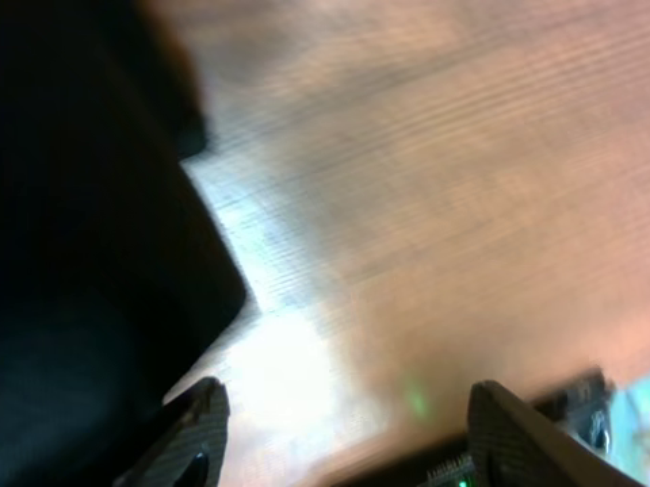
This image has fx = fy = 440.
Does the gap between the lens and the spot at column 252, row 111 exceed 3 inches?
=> Yes.
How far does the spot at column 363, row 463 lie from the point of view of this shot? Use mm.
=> Around 313 millimeters.
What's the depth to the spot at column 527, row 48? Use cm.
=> Around 16.6 centimeters.
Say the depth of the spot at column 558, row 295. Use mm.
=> Around 277 millimeters.
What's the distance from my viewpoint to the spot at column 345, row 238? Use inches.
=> Around 7.7 inches.
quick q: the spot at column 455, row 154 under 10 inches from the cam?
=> Yes.
